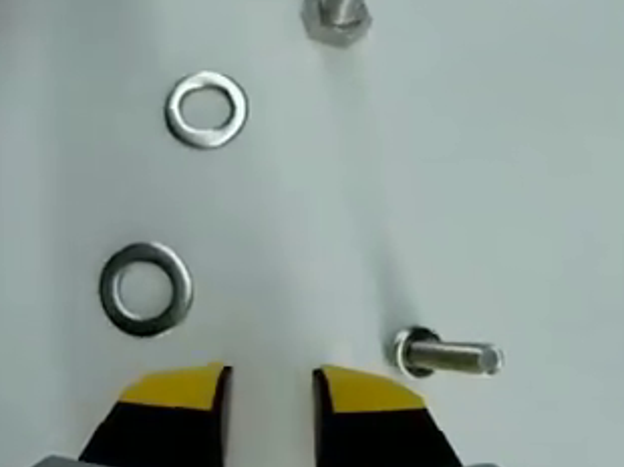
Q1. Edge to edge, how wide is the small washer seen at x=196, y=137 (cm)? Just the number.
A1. 3.4

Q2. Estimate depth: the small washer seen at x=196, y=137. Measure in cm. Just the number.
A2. 17.3

